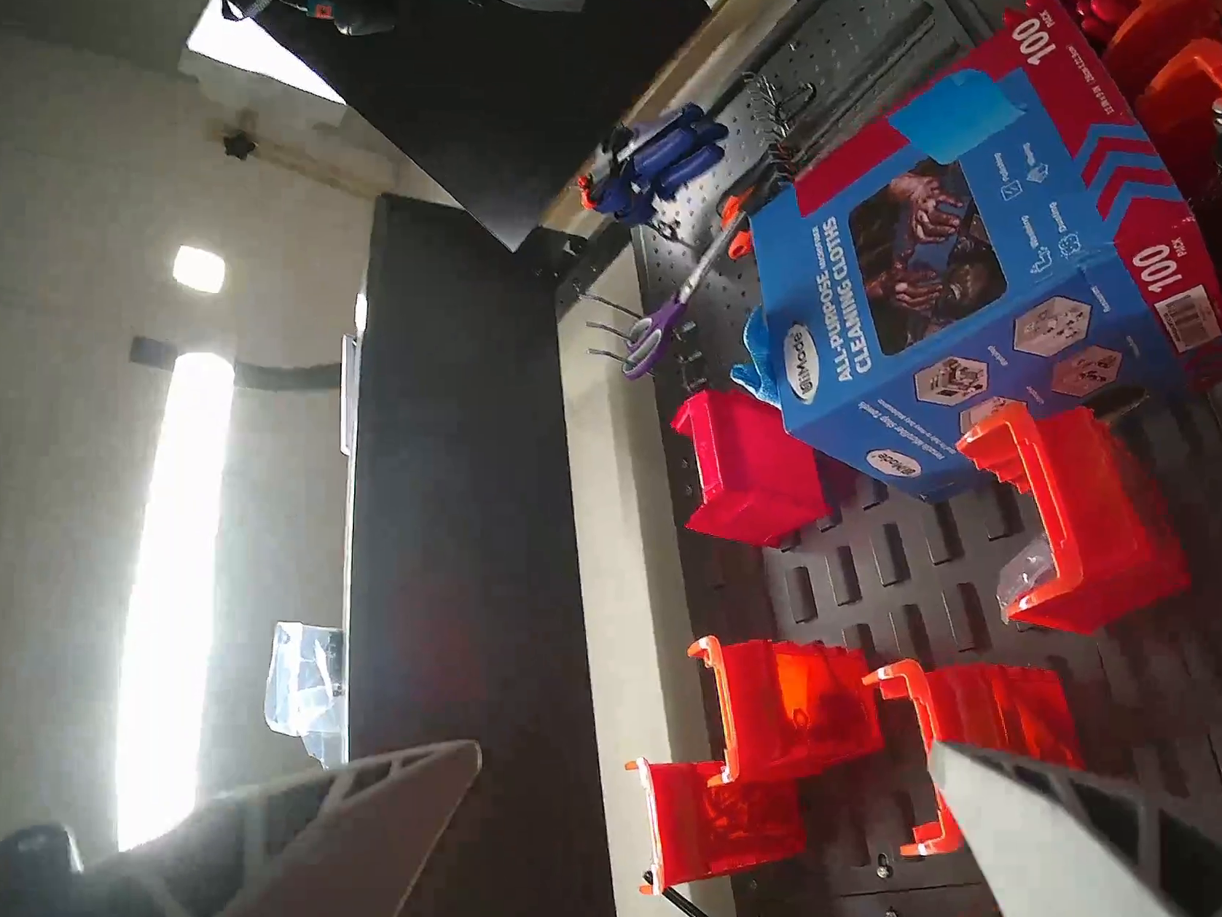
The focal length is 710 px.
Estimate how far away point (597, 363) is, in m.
1.219
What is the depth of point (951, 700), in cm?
38.4
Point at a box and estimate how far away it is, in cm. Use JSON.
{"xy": [996, 247], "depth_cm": 34.5}
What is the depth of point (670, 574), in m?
0.985
